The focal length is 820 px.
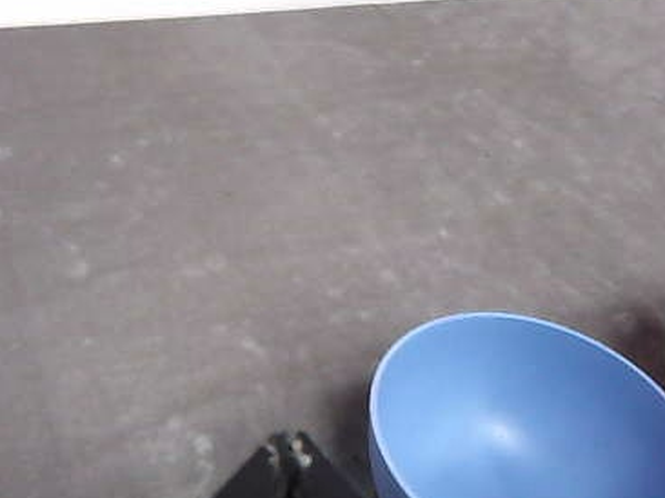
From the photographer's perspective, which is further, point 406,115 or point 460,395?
point 406,115

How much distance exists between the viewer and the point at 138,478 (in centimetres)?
40.2

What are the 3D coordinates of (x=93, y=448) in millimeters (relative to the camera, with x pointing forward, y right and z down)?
(413, -122, 102)

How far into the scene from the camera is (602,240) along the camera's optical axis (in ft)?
2.05

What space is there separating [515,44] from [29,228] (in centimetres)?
54.7

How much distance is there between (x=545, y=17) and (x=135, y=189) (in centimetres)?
55.7

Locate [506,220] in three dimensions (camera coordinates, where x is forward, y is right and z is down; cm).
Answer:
(62.6, 12.9, -2.1)

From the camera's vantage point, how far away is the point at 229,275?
1.748ft

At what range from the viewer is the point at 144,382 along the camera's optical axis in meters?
0.45

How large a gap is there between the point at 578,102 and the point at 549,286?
28.6 centimetres

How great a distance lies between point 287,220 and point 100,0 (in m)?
0.34

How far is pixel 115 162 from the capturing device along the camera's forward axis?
615 millimetres

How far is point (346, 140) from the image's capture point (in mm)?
684

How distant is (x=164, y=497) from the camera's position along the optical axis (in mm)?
396

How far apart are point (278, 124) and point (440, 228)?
172mm

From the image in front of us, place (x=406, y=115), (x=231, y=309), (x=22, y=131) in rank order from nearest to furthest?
(x=231, y=309), (x=22, y=131), (x=406, y=115)

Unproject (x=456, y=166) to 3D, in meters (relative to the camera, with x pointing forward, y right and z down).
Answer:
(0.677, 0.100, -0.066)

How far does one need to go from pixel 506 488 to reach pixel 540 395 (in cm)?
5.2

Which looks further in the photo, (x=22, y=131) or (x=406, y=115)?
(x=406, y=115)

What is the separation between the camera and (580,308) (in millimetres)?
558

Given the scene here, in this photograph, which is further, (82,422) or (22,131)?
(22,131)

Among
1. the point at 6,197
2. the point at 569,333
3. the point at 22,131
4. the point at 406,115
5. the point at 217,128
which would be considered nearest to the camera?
the point at 569,333

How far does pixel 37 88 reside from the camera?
680mm
